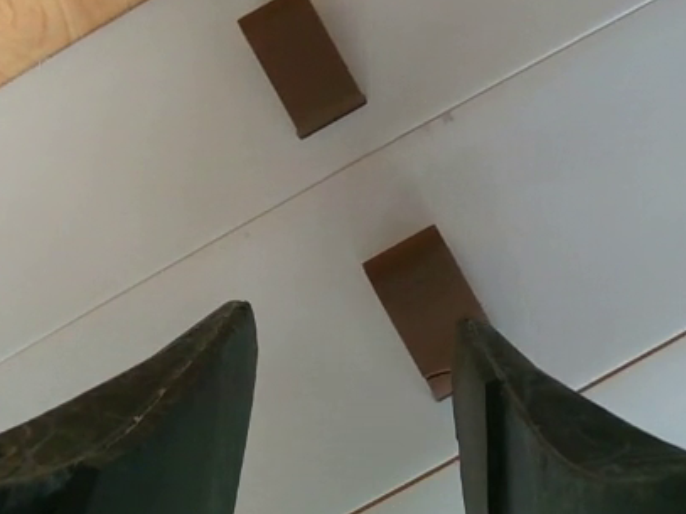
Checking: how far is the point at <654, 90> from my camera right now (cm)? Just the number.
17.5

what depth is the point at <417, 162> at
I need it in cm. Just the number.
18.3

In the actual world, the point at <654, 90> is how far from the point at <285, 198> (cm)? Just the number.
9.7

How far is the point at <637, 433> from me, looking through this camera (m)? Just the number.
0.081

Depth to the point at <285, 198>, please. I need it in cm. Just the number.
18.8

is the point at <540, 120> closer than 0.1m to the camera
No.

